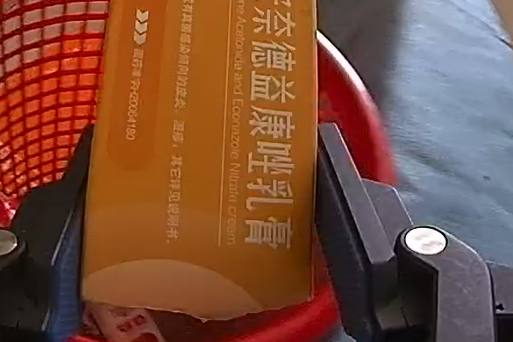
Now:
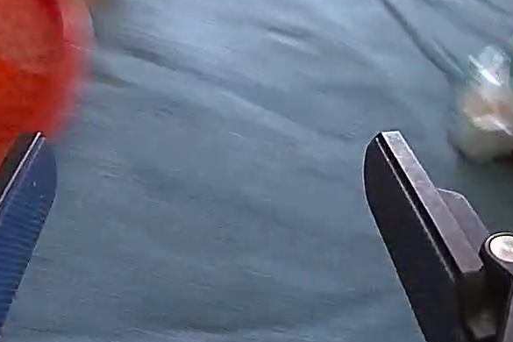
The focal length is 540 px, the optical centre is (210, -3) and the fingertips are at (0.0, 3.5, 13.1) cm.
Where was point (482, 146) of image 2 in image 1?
out of view
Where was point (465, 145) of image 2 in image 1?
out of view
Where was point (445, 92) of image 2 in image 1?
out of view
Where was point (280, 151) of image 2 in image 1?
out of view
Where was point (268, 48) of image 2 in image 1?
[508, 153]
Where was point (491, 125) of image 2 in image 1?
out of view
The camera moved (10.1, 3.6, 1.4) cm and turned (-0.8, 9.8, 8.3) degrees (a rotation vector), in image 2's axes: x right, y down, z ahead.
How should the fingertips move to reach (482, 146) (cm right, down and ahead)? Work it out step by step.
Same point in image 1: out of view, so can't triangulate
Depth ≈ 24.2 cm
Right of the camera ≈ 13.8 cm
Down from the camera ≈ 7.5 cm
Offset = (right, down, depth) - fingertips = (13.8, 7.5, 24.2) - (0.0, 3.5, 13.1) = (13.8, 4.0, 11.1) cm
Would the fingertips close on that exact spot? no
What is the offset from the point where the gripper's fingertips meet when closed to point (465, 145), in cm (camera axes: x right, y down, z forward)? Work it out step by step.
Same point in image 1: out of view, so can't triangulate
Depth ≈ 24.8 cm
Right of the camera ≈ 13.1 cm
Down from the camera ≈ 7.6 cm
Offset = (right, down, depth) - fingertips = (13.1, 7.6, 24.8) - (0.0, 3.5, 13.1) = (13.1, 4.1, 11.7) cm
Would the fingertips close on that exact spot? no
